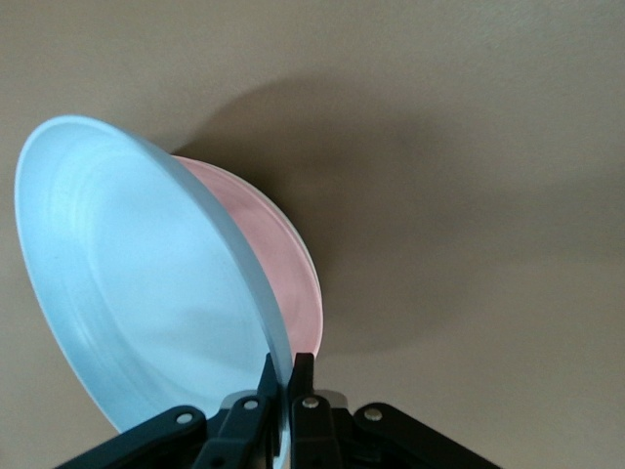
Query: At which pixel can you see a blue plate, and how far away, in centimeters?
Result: column 137, row 283, 22.9 cm
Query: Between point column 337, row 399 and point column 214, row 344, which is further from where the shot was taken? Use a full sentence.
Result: Looking at point column 214, row 344 and point column 337, row 399, the one further back is point column 214, row 344.
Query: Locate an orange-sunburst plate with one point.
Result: No orange-sunburst plate in view, so I can't say.
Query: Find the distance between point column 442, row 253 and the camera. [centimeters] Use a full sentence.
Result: In camera coordinates, point column 442, row 253 has a depth of 23.9 cm.
